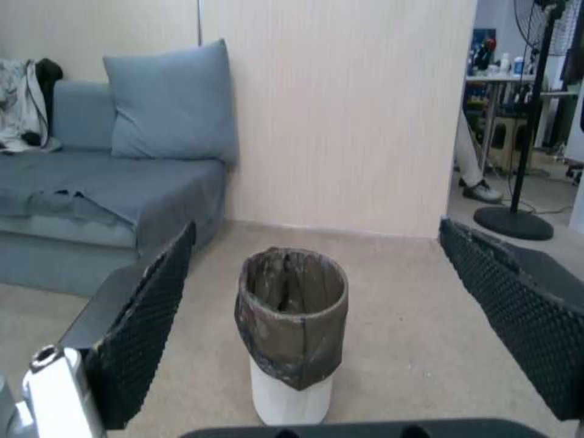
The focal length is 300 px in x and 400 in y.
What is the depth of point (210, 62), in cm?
144.2
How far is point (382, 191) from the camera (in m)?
1.610
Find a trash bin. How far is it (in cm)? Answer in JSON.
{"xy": [292, 332], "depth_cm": 56.6}
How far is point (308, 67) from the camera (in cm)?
150.1
